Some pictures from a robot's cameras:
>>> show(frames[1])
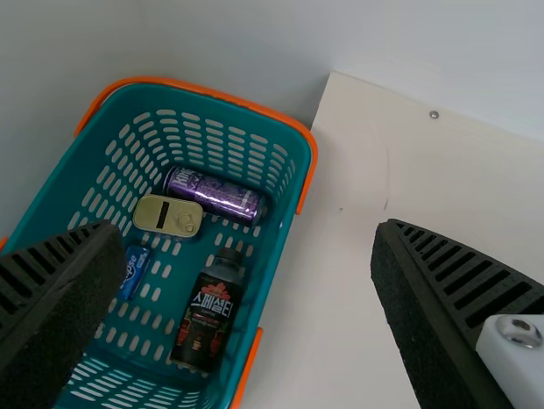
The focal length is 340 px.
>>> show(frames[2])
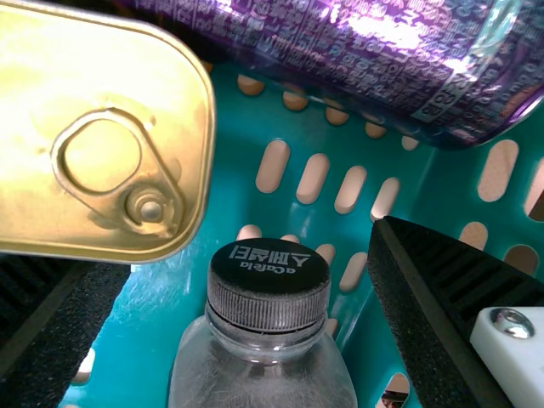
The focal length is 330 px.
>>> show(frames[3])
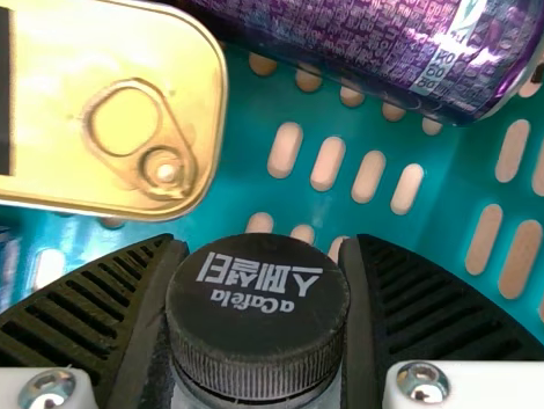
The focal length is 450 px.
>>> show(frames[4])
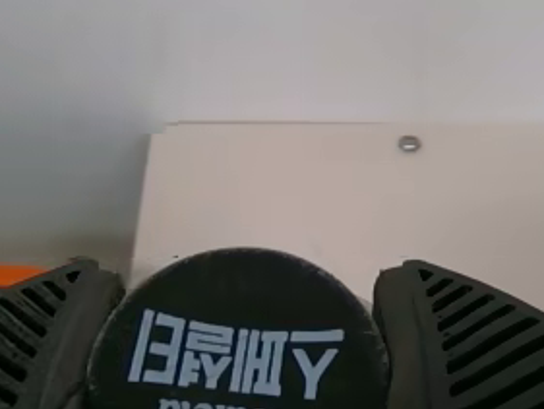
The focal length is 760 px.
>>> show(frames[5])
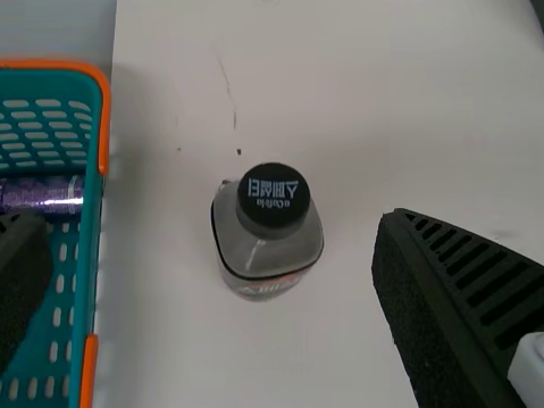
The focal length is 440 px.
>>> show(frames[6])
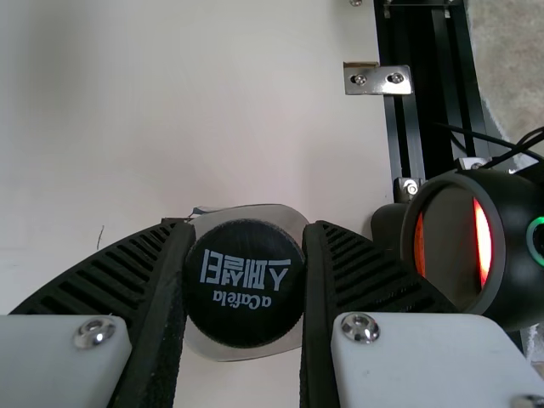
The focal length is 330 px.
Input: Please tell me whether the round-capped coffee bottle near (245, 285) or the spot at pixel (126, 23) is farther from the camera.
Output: the spot at pixel (126, 23)
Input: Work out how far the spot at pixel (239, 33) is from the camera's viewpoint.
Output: About 13.9 in.
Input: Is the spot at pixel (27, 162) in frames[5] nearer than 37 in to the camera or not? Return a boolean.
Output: True
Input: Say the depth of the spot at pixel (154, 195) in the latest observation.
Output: The spot at pixel (154, 195) in the latest observation sits about 12.4 in away.
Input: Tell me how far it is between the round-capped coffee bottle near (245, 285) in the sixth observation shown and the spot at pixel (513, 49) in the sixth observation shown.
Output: Best guess: 53.4 in.
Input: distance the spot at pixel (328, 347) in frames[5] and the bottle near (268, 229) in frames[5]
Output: 7.1 in or so.
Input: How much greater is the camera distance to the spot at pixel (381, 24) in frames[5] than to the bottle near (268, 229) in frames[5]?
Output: Around 10.5 in deeper.
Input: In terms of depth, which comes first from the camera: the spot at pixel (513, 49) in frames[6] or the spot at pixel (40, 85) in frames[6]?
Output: The spot at pixel (40, 85) in frames[6] is closer to the camera.
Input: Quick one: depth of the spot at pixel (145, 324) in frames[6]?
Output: It's roughly 3.0 in from the lens.
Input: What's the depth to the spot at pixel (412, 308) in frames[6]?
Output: It's 3.1 in away.
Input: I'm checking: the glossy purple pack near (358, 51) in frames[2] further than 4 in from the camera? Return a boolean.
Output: False
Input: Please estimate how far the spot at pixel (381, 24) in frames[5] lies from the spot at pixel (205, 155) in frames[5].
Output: About 10.0 in apart.
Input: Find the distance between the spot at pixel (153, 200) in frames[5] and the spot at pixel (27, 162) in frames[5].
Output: 9.1 in or so.
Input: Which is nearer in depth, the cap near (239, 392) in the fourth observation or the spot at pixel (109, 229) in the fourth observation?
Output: Should be the cap near (239, 392) in the fourth observation.
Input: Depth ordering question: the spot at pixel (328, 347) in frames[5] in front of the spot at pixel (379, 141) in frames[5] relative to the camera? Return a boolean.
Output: True
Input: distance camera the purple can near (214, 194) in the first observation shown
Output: 20.7 in or so.
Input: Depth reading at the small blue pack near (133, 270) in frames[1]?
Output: It's 19.8 in away.
